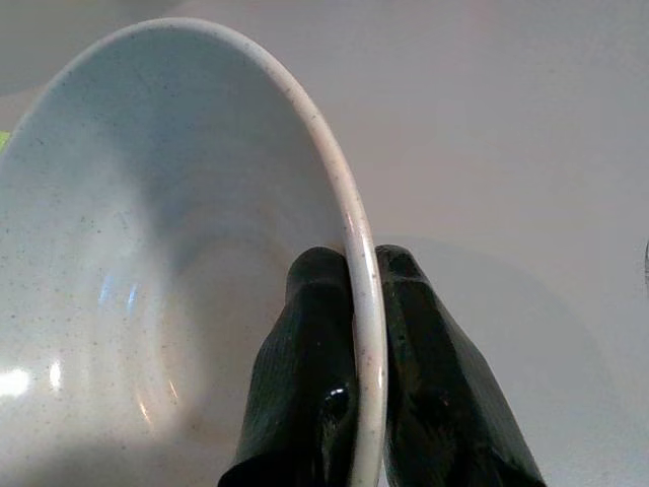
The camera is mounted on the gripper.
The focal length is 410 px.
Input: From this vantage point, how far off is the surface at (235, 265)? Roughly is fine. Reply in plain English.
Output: From the lens, the surface at (235, 265) is about 6 inches away.
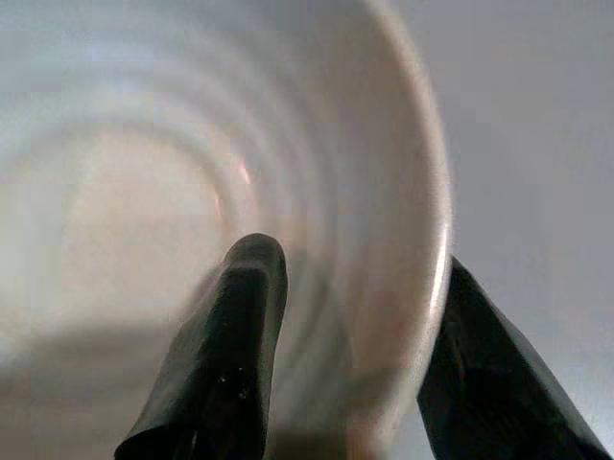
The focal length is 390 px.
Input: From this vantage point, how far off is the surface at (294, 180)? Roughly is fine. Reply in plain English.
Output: From the lens, the surface at (294, 180) is about 5 inches away.
